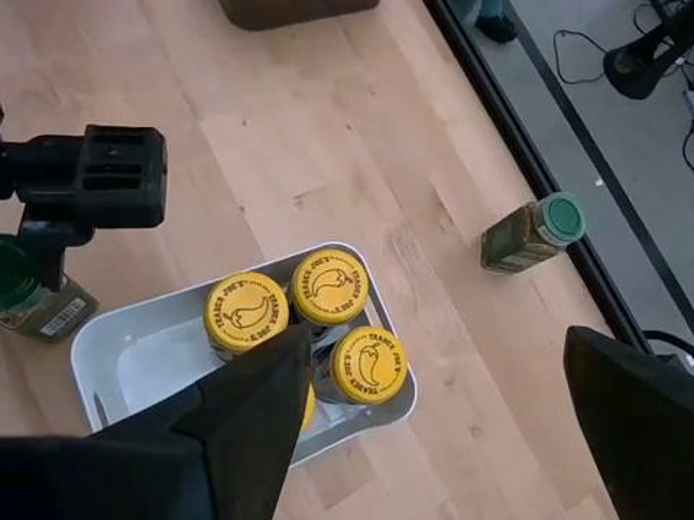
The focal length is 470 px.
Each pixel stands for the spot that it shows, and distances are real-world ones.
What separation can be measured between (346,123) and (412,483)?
13.48 inches

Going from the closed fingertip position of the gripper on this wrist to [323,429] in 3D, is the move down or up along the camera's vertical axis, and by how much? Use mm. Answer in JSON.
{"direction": "down", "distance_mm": 117}

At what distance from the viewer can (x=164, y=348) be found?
14.77 inches

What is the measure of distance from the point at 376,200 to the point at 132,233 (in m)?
0.215

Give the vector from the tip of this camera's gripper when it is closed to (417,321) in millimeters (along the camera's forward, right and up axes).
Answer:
(327, 45, -38)

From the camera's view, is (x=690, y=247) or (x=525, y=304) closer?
(x=525, y=304)

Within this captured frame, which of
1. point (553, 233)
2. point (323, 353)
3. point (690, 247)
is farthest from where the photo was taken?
point (690, 247)

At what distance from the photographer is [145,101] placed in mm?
432

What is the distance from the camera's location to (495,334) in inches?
17.70

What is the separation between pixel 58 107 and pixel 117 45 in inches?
3.12

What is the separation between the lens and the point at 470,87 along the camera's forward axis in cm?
53.0

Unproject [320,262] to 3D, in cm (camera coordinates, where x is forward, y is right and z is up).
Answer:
(30.9, -1.6, -0.2)

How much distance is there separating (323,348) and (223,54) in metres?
0.303

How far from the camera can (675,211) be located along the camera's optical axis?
169.2cm

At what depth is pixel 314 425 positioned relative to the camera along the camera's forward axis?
379mm

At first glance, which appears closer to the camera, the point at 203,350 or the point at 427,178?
the point at 203,350

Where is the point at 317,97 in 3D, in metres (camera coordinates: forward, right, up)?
(0.477, -0.028, 0.163)

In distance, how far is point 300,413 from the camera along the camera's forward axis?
0.097 metres

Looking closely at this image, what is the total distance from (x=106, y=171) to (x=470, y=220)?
35.2 cm

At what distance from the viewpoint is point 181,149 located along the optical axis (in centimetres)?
42.7

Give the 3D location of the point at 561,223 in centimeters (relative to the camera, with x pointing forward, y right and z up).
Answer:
(37.6, 18.0, 3.1)

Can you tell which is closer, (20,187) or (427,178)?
(20,187)

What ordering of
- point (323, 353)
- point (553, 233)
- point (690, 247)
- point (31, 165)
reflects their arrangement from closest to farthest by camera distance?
point (31, 165), point (323, 353), point (553, 233), point (690, 247)

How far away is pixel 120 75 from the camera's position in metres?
0.433

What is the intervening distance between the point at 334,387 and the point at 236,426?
249mm

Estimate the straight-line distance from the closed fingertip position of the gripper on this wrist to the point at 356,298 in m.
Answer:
0.200

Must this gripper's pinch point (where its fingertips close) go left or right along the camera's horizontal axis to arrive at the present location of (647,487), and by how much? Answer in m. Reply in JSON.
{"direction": "right", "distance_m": 0.027}
